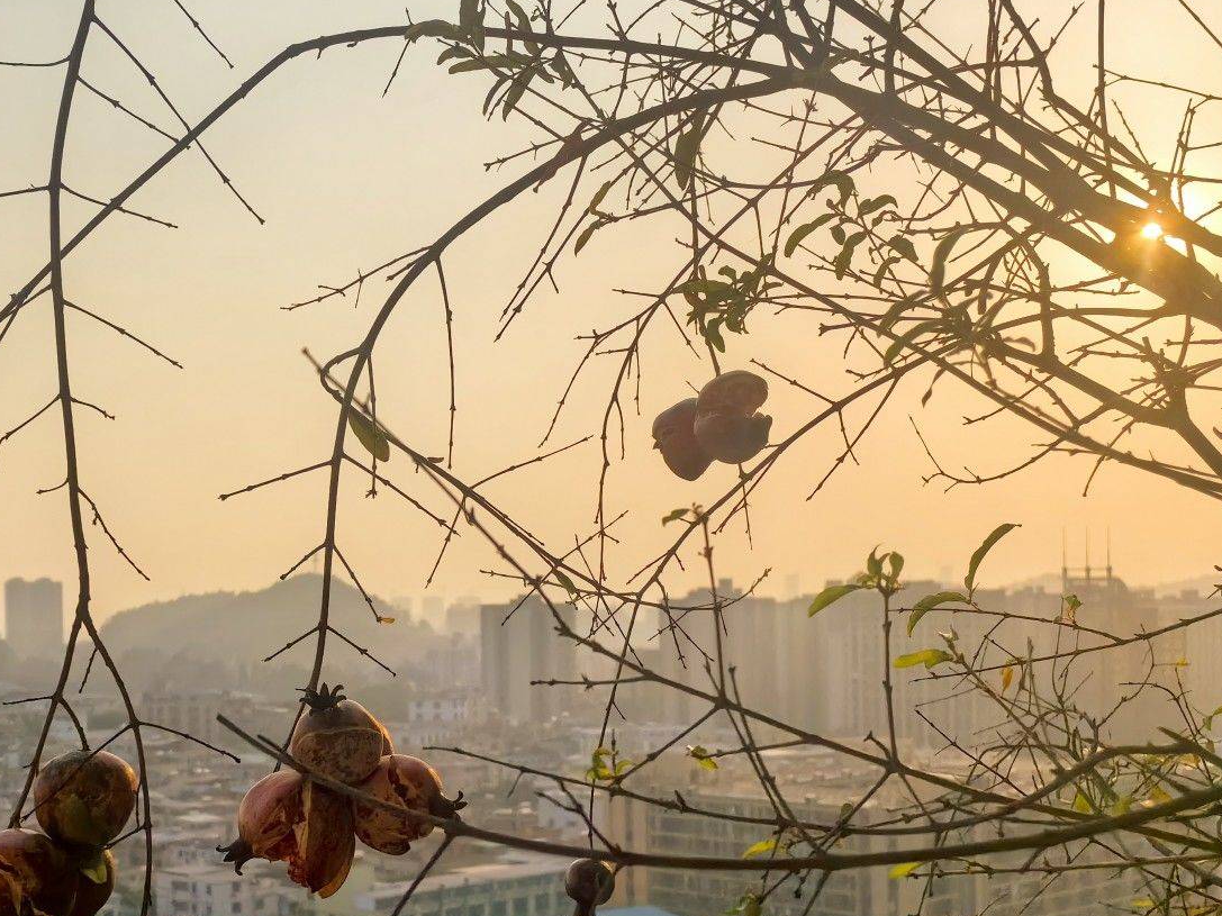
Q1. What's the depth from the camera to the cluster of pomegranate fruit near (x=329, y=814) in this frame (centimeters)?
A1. 91.2

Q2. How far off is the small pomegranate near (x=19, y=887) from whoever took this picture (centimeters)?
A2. 91.5

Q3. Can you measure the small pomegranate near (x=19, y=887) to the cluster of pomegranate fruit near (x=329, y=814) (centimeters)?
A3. 14.4

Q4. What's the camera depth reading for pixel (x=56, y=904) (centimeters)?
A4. 91.9

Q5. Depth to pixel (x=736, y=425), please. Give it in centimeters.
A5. 104.2

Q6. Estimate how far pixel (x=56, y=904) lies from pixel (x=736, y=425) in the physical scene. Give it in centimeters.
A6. 42.0

